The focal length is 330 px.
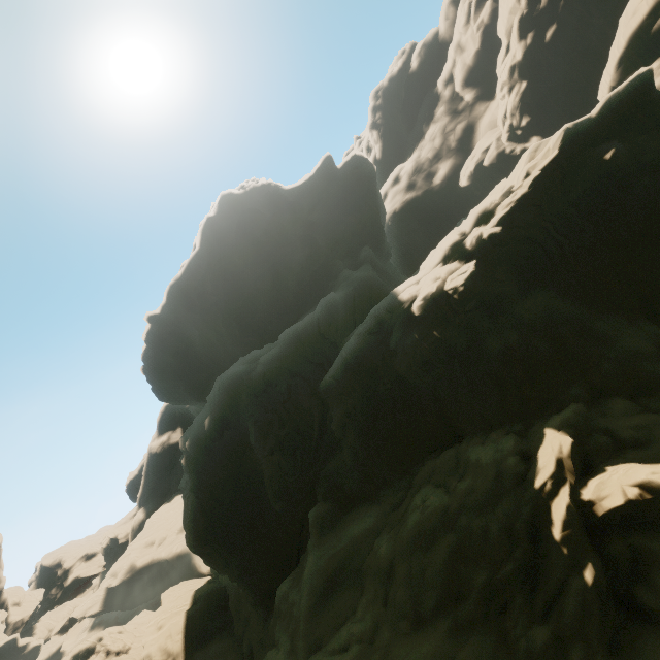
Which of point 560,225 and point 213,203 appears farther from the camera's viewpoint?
point 213,203

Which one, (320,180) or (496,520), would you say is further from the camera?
(320,180)

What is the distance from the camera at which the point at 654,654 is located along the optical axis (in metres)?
10.0

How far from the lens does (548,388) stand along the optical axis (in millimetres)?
16672

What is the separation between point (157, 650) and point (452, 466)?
38082 mm

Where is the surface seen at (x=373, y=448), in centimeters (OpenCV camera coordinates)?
(300, 807, 2256)

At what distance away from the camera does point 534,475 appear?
43.8 feet

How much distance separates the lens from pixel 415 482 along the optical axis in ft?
65.3

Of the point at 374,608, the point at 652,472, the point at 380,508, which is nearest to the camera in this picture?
the point at 652,472

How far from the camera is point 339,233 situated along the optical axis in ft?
163

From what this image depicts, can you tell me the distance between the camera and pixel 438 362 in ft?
63.4

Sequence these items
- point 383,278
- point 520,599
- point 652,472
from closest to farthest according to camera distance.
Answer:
1. point 652,472
2. point 520,599
3. point 383,278

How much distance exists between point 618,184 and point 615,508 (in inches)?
617

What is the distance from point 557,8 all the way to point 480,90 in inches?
962

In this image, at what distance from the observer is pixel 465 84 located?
72062 millimetres

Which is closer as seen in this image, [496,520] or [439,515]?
[496,520]

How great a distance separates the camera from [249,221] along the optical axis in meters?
42.8

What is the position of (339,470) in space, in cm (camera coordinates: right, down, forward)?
(74, 1058, 2481)

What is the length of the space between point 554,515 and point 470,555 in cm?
398

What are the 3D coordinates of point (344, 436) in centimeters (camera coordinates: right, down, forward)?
(108, 769, 2377)

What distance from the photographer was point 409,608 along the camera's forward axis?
14516mm

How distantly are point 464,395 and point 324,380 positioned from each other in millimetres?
9942

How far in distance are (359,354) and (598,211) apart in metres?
15.9
